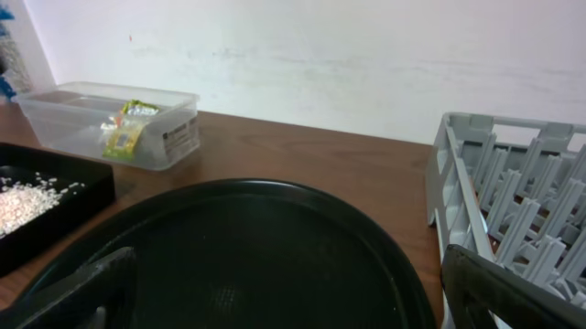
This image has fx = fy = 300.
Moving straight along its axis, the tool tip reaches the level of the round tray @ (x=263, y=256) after 18 cm.
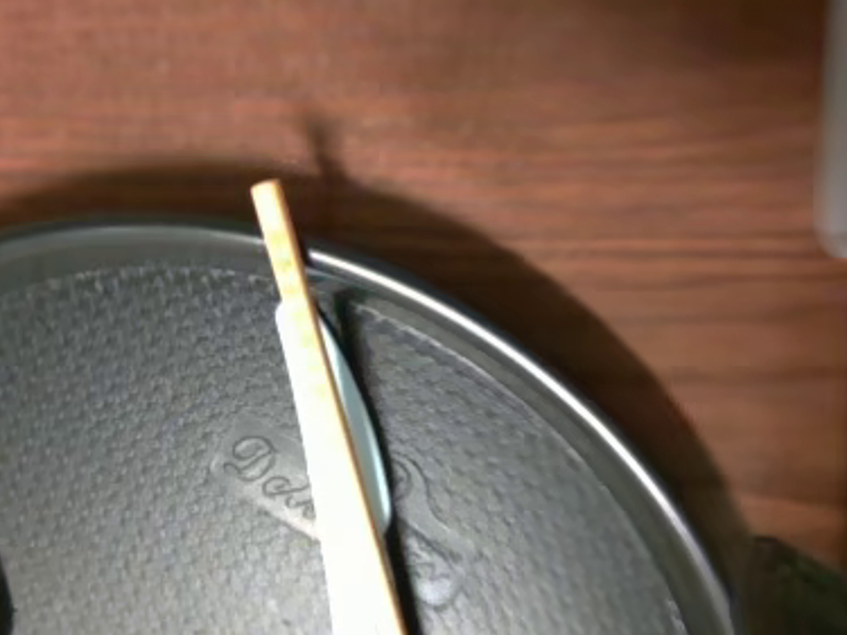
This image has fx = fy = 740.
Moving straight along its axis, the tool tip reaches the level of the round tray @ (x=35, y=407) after 13 cm.
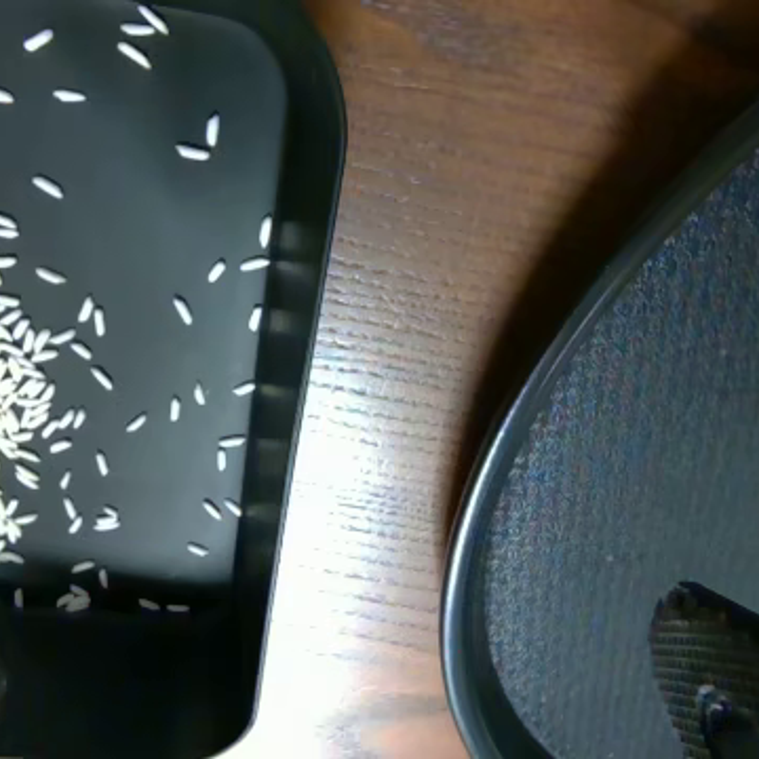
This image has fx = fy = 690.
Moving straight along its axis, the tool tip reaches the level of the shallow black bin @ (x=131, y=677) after 7 cm.
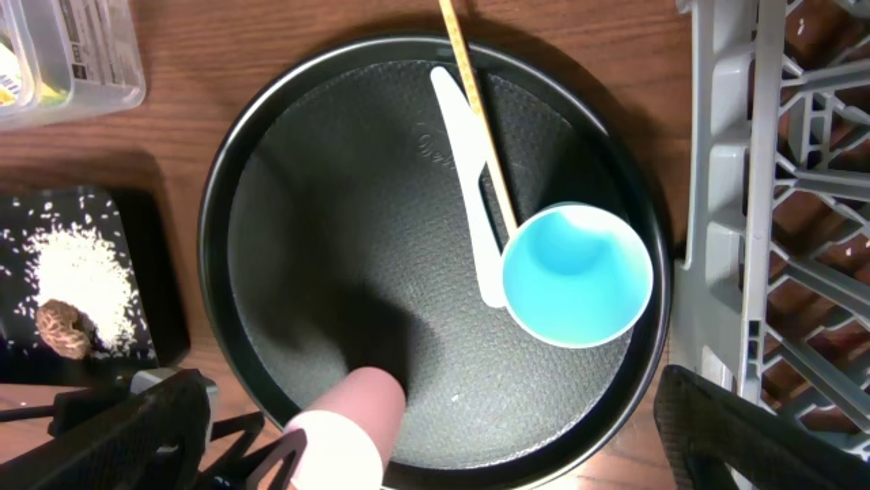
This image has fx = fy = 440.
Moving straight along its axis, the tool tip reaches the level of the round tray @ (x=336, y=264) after 24 cm.
